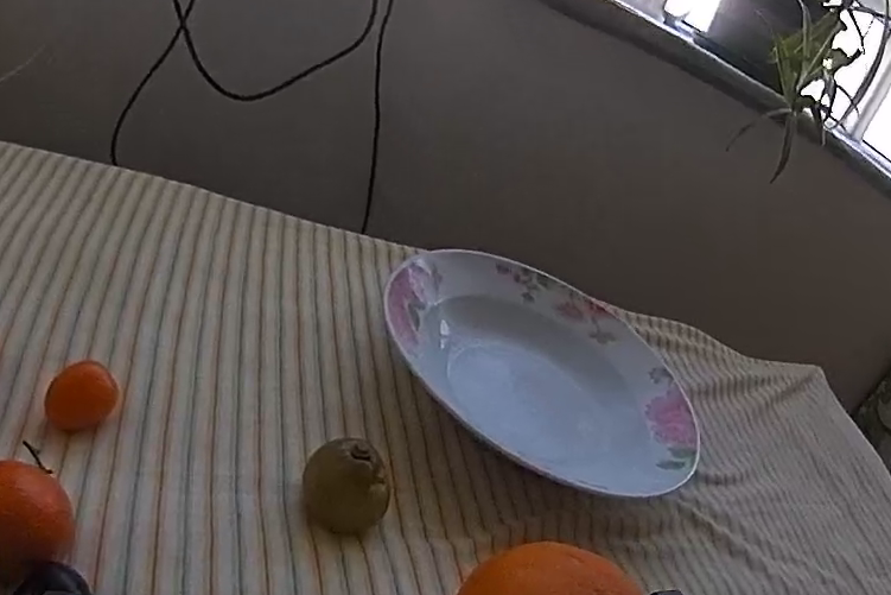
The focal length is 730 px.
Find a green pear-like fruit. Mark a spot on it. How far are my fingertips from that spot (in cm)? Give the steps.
Where the fingertips would meet: at (361, 589), depth ≈ 13.1 cm
Green pear-like fruit: at (344, 485), depth ≈ 25.4 cm
Forward = object depth − fingertip depth = 25.4 − 13.1 = 12.3 cm
Right of the fingertips ≈ -0.6 cm
Down from the fingertips ≈ -0.5 cm
Total distance = √(forward² + right² + down²) = √(12.3² + (-0.6)² + (-0.5)²) = 12.3 cm
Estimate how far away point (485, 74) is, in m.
0.561
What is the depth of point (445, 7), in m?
0.520
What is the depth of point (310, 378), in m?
0.326
